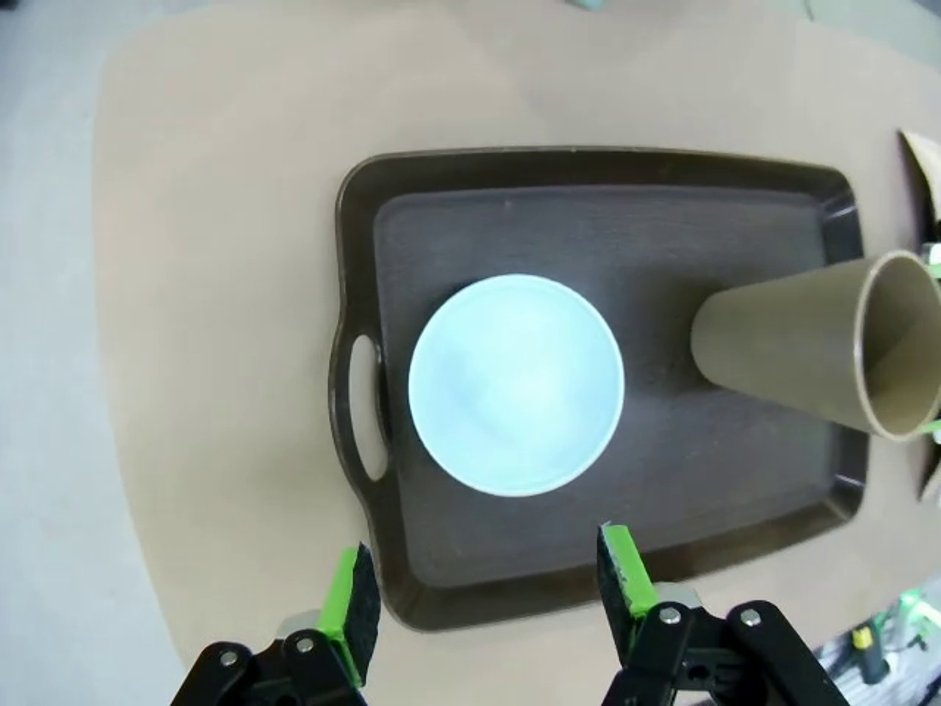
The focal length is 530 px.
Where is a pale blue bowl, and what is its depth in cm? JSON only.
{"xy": [516, 386], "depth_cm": 30.8}
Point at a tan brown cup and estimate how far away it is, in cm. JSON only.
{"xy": [803, 353], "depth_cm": 21.5}
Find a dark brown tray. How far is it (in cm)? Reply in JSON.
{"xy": [487, 221], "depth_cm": 32.0}
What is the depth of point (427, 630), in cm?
30.3
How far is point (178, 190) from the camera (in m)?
0.29
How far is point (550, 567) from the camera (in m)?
0.34
